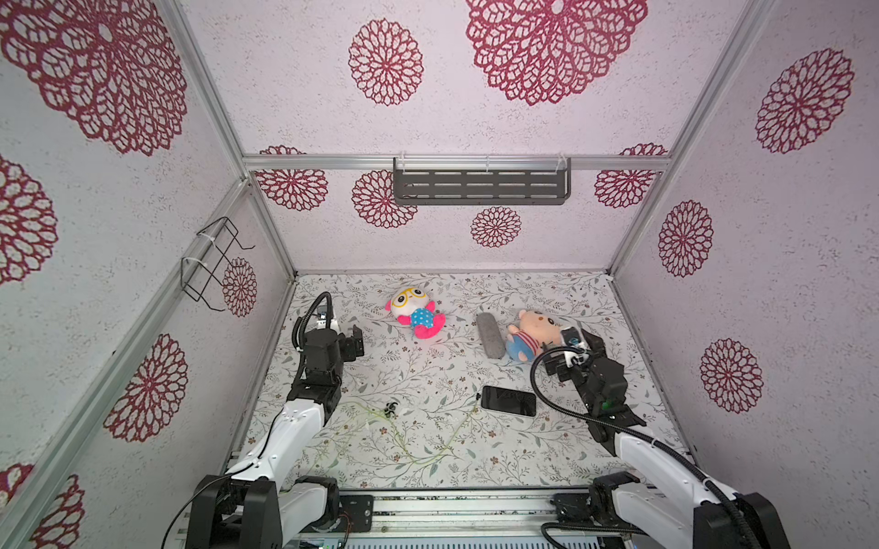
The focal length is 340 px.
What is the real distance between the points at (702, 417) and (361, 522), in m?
0.87
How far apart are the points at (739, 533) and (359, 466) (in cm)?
69.9
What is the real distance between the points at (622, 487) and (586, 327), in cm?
52.8
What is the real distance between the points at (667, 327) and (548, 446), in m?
0.52
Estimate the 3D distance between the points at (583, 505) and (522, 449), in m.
0.17
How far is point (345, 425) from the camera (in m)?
0.88
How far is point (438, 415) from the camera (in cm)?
90.4
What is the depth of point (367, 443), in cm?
85.7
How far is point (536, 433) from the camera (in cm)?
87.2
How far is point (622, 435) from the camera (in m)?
0.59
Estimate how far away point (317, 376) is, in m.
0.65
